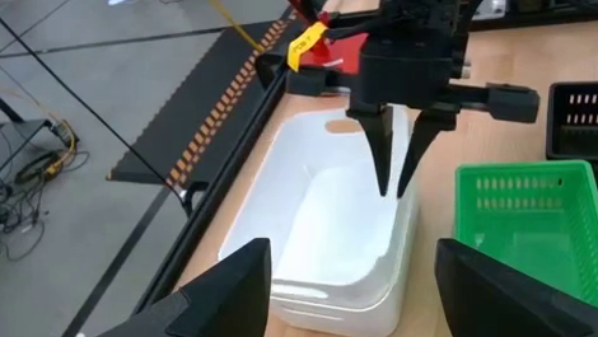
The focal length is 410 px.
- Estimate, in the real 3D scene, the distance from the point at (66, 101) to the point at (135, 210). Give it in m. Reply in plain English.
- The actual distance between the point at (66, 101) and the point at (135, 210) is close to 1.590 metres.
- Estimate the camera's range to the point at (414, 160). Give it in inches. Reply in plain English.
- Looking through the camera, the point at (414, 160) is about 13.0 inches away.
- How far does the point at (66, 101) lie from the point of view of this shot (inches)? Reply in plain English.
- The point at (66, 101) is at a depth of 123.6 inches.
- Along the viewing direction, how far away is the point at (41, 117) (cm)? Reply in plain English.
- The z-distance from the camera to the point at (41, 117) is 288.7 centimetres.
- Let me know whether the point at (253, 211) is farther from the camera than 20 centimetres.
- yes
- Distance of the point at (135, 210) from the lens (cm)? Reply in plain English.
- The point at (135, 210) lies at roughly 204.7 centimetres from the camera.
